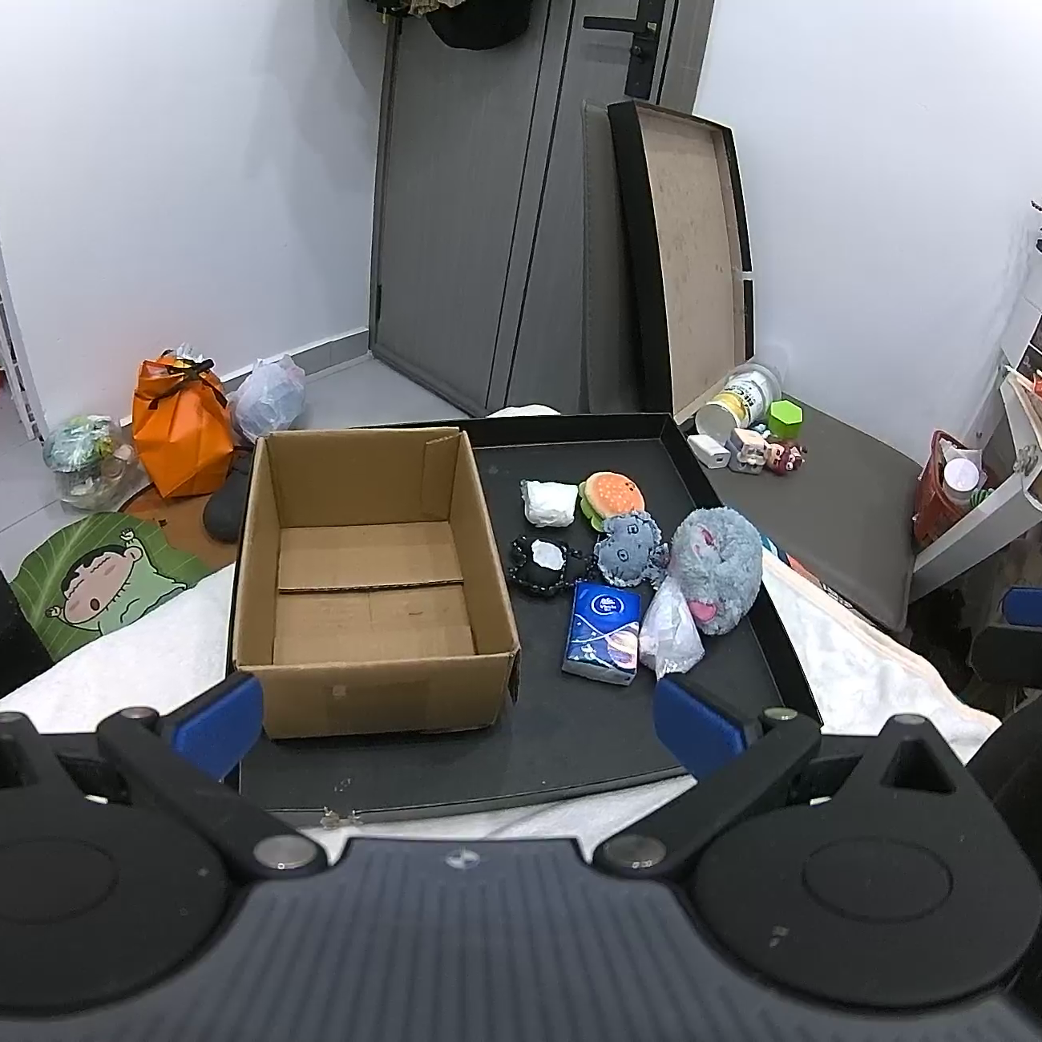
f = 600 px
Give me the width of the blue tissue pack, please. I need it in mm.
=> ~52 millimetres
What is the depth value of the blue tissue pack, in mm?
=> ~415 millimetres
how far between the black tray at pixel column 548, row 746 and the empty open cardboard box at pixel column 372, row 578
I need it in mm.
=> ~179 millimetres
